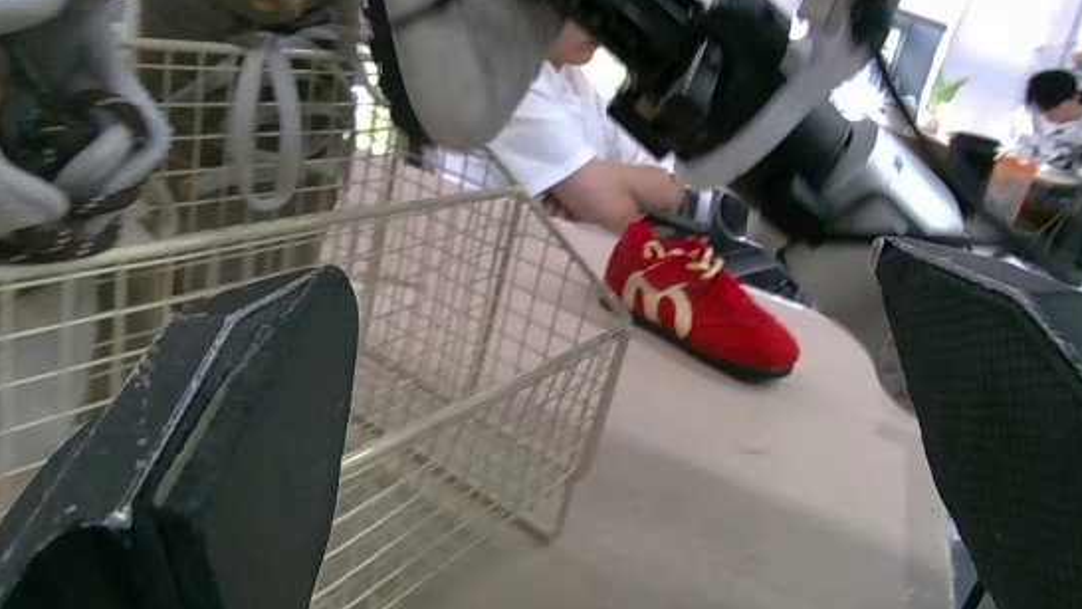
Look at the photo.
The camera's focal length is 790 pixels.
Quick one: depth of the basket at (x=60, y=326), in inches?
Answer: Depth: 7.0 in.
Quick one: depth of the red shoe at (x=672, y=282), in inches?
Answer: Depth: 22.8 in.
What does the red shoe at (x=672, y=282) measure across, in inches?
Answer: Close to 2.5 in.
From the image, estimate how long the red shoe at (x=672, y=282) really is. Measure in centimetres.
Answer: Roughly 15.4 cm.
